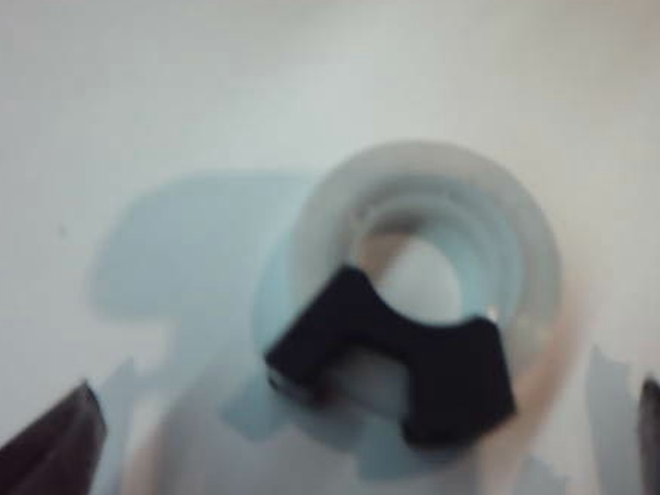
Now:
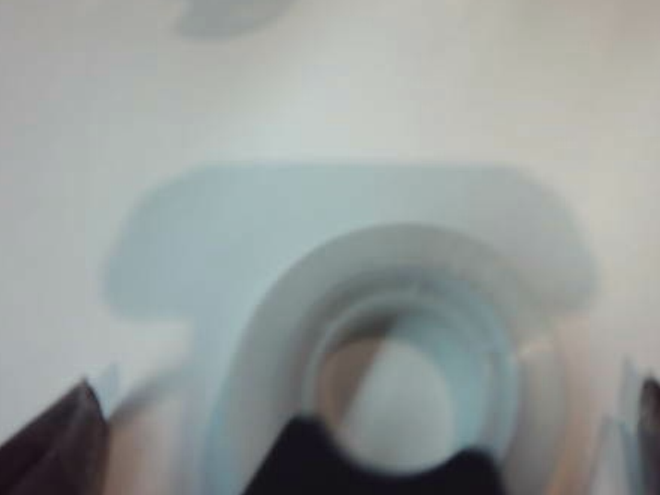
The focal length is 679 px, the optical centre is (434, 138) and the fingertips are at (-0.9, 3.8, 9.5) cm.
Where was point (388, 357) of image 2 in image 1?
[413, 251]
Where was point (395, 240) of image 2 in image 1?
[434, 155]
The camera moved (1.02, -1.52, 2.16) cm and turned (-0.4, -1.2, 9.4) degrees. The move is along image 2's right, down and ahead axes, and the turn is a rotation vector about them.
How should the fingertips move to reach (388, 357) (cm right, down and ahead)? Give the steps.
Match in image 1: (413, 251)
Lens distortion: small
Without the rotation = (413, 251) rotated by (0.4, 1.2, -9.4) degrees = (446, 247)
Disparity in y = 247 - 357 = -110 px
Pixels from centre = 247 - 138 = 109 px
Depth = (focal length * move down - pixels from centre * move ahead) / disparity = (679 * (-1.52) - 109 * 2.16) / (-110) = (-1032.08 - 235.44) / (-110) = -1267.52 / (-110) = 11.5 cm
Right of the camera = (x - centre x) * depth / focal length = (388 - 434) * 11.5 / 679 = -0.8 cm
Down from the camera = (y - centre y) * depth / focal length = (357 - 138) * 11.5 / 679 = 3.7 cm
Offset = (right, down, depth) - fingertips = (-0.8, 3.7, 11.5) - (-0.9, 3.8, 9.5) = (0.1, -0.1, 2.0) cm
Would the fingertips close on that exact spot? no
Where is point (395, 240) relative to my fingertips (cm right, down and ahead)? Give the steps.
Match in image 1: (434, 155)
Lens distortion: small
Without the rotation = (434, 155) rotated by (0.4, 1.2, -9.4) degrees = (451, 149)
Disparity in y = 149 - 240 = -91 px
Pixels from centre = 149 - 138 = 11 px
Depth = (focal length * move down - pixels from centre * move ahead) / disparity = (679 * (-1.52) - 11 * 2.16) / (-91) = (-1032.08 - 23.76) / (-91) = -1055.84 / (-91) = 11.6 cm
Right of the camera = (x - centre x) * depth / focal length = (395 - 434) * 11.6 / 679 = -0.7 cm
Down from the camera = (y - centre y) * depth / focal length = (240 - 138) * 11.6 / 679 = 1.7 cm
Offset = (right, down, depth) - fingertips = (-0.7, 1.7, 11.6) - (-0.9, 3.8, 9.5) = (0.2, -2.1, 2.1) cm
Would the fingertips close on that exact spot? no
